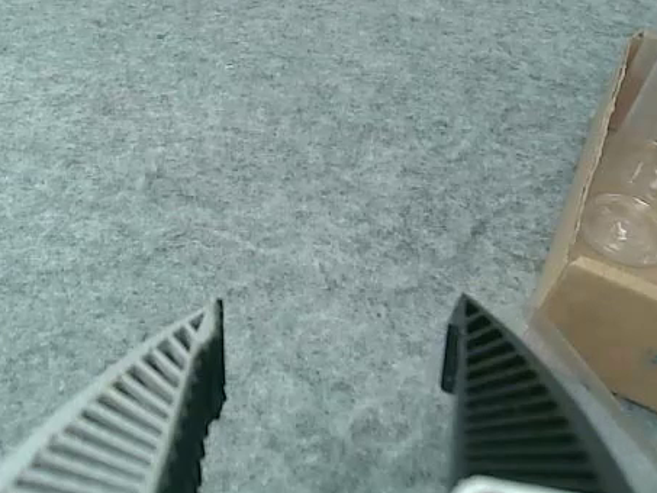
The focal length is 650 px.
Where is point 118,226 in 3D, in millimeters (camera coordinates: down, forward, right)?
(-8, 282, -92)

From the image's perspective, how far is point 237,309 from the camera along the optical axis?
10.19 inches

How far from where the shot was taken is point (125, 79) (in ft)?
1.119

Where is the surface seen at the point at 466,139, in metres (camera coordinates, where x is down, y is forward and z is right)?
(-0.055, 0.336, 0.070)

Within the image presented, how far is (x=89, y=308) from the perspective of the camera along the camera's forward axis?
257 mm

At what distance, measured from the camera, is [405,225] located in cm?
29.6

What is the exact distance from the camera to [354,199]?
0.303 metres

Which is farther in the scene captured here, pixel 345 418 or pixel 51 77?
pixel 51 77

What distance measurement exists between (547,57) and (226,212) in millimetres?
218

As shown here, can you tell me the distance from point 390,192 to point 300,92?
0.082 meters

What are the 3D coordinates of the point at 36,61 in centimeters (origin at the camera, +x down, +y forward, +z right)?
(-10.0, 34.3, -15.8)

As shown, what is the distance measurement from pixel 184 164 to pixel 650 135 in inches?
8.58

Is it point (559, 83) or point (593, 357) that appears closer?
point (593, 357)

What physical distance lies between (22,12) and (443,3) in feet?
0.835

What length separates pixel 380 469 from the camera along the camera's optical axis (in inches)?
8.95

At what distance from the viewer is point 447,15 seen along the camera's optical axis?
0.401m

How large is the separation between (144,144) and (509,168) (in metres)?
0.180

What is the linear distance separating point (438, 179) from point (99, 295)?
16.5 centimetres

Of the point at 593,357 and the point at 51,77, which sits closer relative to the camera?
the point at 593,357

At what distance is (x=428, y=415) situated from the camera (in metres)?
0.239

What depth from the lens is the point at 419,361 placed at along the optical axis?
0.826 feet
